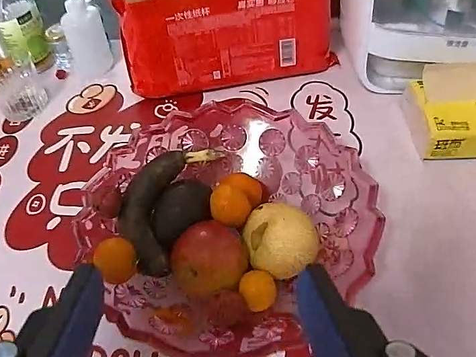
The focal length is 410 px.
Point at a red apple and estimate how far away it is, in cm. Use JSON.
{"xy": [208, 256], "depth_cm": 33.3}
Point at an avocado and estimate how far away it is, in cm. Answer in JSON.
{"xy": [181, 209], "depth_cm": 37.3}
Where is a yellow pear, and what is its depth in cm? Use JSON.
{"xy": [282, 239], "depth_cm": 32.6}
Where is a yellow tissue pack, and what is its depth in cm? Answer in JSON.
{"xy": [464, 118], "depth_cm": 40.1}
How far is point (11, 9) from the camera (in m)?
0.577
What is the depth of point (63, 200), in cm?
46.7
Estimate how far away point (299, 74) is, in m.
0.562
